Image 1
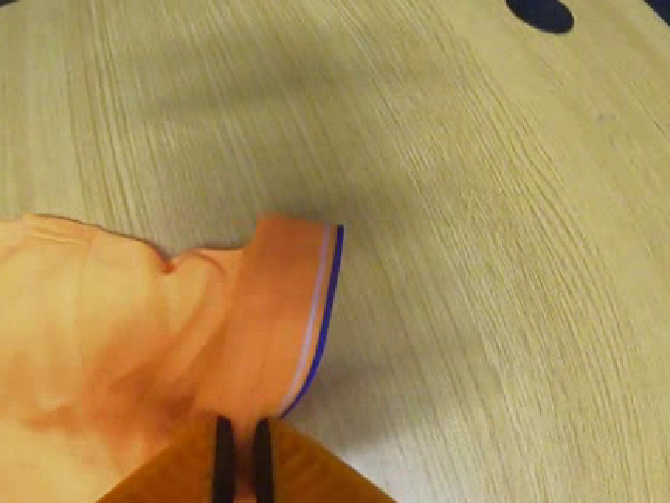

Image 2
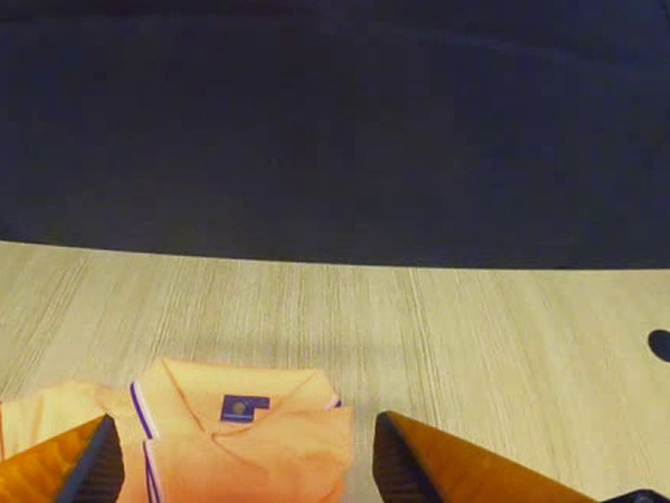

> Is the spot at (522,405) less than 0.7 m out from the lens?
yes
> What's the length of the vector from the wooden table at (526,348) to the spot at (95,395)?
approx. 0.409 m
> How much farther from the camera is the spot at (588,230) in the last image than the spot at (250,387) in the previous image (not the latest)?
0.356 m
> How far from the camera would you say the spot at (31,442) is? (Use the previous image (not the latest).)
approx. 0.176 m
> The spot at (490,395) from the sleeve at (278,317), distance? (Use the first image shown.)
approx. 0.107 m
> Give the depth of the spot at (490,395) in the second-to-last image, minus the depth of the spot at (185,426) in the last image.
-0.154 m
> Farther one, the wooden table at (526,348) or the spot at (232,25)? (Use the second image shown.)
the wooden table at (526,348)
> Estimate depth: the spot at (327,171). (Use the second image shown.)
approx. 0.460 m
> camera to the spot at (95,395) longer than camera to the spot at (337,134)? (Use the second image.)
no
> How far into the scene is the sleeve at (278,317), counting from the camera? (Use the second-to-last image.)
approx. 0.170 m
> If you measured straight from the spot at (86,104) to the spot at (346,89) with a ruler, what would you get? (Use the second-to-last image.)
approx. 0.146 m
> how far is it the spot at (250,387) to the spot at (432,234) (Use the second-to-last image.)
approx. 0.117 m
